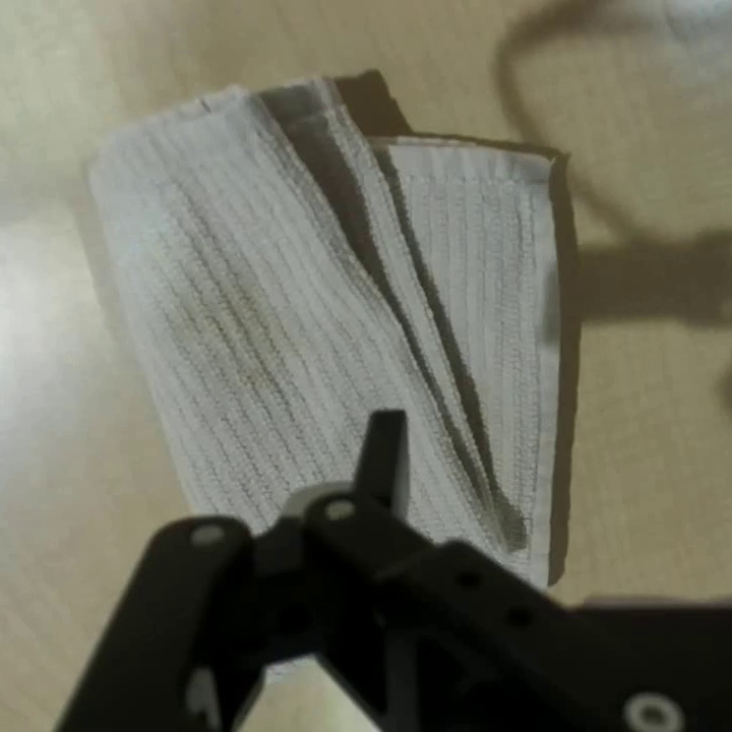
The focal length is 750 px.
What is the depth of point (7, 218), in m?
0.246
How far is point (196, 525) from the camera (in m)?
0.107
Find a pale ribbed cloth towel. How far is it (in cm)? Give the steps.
Pixel: (331, 257)
Opposite edges: (130, 332), (546, 332)
Span in pixels = 546 - 130 = 416 px
Physical span ~ 13.9 cm
Depth = focal length * physical span / span in pixels = 750 * 13.9 / 416 = 25.1 cm
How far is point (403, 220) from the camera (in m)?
0.249
